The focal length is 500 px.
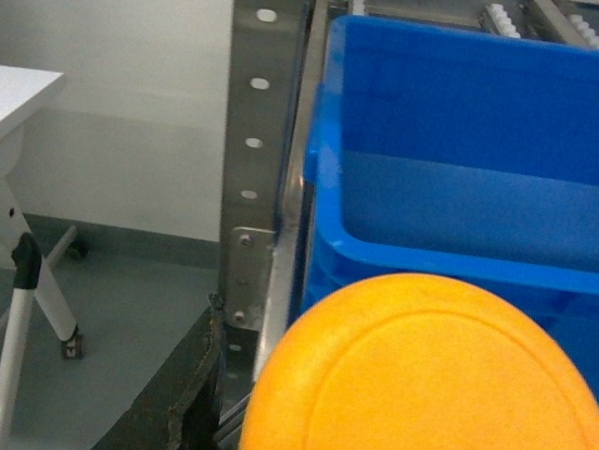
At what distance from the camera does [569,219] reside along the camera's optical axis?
0.555 m

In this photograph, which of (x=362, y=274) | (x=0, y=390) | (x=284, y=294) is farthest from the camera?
(x=0, y=390)

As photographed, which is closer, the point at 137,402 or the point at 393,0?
the point at 137,402

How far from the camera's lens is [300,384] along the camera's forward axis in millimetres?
69

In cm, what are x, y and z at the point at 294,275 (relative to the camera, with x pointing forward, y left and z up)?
(44.6, 0.5, -4.5)

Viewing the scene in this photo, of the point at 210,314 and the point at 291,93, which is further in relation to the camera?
the point at 291,93

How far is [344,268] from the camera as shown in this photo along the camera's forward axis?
0.284 m

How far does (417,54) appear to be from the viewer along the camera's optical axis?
1.667 ft

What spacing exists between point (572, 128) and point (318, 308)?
1.880ft

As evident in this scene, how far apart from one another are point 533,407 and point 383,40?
18.94 inches

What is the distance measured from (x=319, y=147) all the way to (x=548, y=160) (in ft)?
1.170

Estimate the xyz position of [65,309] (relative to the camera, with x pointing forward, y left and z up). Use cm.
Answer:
(113.9, 54.0, -19.7)

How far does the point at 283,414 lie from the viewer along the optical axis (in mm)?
67

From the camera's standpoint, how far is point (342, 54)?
44.7 centimetres

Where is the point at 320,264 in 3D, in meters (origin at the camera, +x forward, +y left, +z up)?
(0.303, -0.012, -0.024)

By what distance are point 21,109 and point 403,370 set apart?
849mm

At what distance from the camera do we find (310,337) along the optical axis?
71 mm

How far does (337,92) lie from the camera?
0.399 m

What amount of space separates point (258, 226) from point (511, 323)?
1.282 feet

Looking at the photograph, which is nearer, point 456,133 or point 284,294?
point 284,294

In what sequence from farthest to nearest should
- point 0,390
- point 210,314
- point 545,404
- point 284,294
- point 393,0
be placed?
point 393,0
point 0,390
point 284,294
point 210,314
point 545,404

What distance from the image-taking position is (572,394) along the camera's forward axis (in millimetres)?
70

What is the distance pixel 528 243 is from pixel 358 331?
0.505 meters
